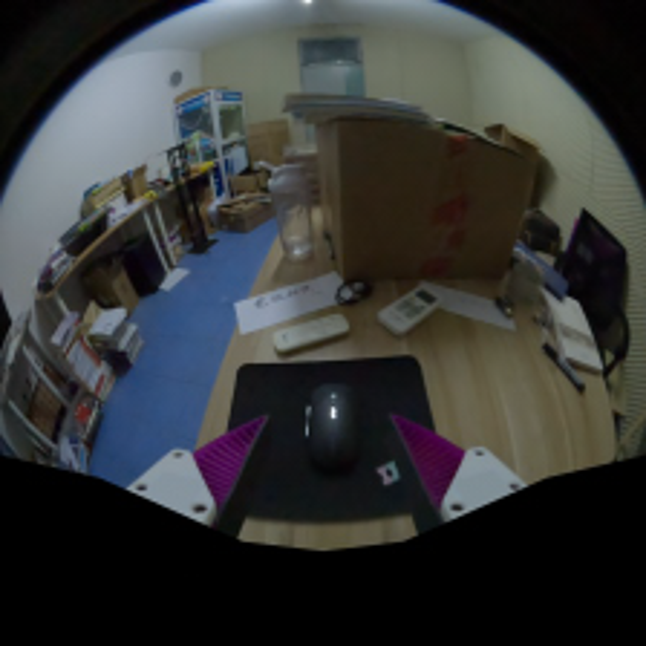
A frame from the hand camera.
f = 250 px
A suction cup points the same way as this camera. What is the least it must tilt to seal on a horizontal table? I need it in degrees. 45 degrees
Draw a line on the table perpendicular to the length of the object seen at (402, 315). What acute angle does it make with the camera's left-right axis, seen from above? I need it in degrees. 59 degrees
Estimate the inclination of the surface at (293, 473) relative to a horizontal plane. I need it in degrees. 1 degree
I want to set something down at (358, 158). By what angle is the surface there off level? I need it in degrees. 89 degrees
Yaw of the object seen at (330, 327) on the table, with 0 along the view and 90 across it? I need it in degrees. 74 degrees
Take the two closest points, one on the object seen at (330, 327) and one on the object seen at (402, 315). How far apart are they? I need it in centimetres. 4.9 cm
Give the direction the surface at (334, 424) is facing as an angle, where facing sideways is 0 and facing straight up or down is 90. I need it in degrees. 85 degrees
